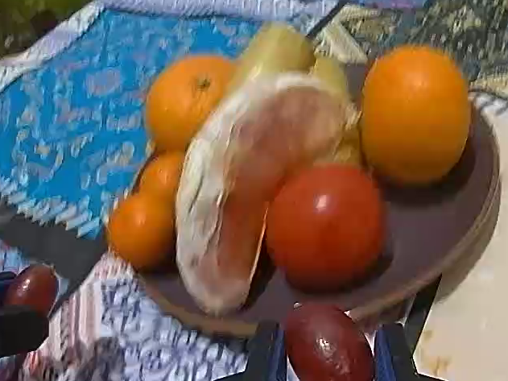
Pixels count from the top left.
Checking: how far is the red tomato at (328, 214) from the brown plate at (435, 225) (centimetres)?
5.4 cm.

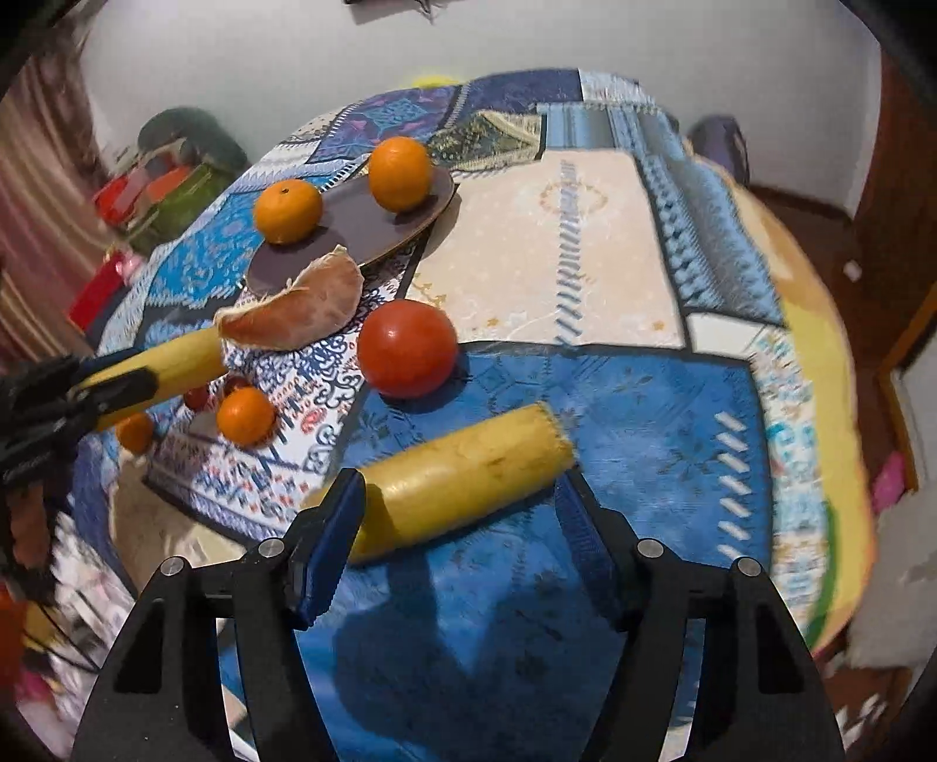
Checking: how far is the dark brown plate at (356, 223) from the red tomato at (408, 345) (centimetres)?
19.4 cm.

